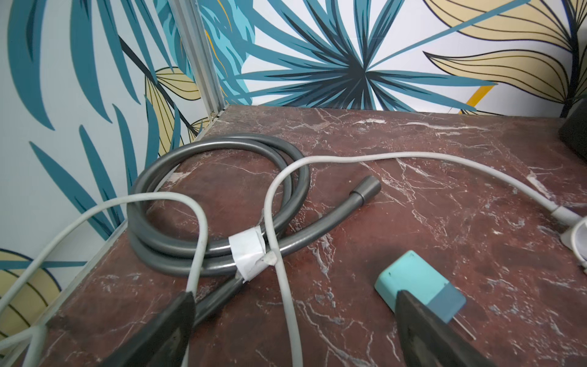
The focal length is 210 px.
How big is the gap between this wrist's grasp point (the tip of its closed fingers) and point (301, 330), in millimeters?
85

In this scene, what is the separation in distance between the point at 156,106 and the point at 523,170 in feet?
1.748

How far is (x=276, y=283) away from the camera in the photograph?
0.600 ft

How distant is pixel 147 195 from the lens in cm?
20.9

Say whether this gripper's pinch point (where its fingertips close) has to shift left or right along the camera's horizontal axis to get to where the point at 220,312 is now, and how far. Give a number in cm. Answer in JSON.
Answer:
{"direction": "left", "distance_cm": 5.9}

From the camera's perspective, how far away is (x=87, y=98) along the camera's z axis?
0.799 ft

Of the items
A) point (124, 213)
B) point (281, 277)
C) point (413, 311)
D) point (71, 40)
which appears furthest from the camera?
point (124, 213)

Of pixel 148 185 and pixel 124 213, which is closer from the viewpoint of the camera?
pixel 148 185

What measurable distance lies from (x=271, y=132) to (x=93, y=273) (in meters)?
0.273

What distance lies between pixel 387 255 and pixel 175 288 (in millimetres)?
197

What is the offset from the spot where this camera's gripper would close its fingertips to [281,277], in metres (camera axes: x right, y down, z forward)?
(-0.009, 0.017, 0.060)

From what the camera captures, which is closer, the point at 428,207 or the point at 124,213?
the point at 428,207

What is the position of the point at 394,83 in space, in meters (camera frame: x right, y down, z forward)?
(0.190, -0.173, 0.381)

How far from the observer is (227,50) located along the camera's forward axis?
0.401 metres

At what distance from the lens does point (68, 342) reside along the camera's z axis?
0.529ft

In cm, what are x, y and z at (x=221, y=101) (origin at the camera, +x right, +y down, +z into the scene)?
(-16.1, -17.2, 46.4)

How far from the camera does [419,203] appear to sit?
234mm

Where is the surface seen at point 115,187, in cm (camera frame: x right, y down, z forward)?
(-24.7, 0.6, 28.6)

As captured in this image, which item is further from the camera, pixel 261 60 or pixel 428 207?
pixel 261 60

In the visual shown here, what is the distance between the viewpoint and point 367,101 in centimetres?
41.0

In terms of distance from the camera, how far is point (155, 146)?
34.5 cm

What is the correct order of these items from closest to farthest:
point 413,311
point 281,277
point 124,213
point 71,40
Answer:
point 413,311
point 281,277
point 71,40
point 124,213

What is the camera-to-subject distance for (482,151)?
288 mm

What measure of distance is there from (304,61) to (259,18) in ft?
0.329

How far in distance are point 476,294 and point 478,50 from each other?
1.178 feet

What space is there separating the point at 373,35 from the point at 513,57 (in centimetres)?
22.1

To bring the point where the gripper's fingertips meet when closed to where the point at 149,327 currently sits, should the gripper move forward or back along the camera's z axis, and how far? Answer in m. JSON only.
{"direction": "back", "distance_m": 0.025}
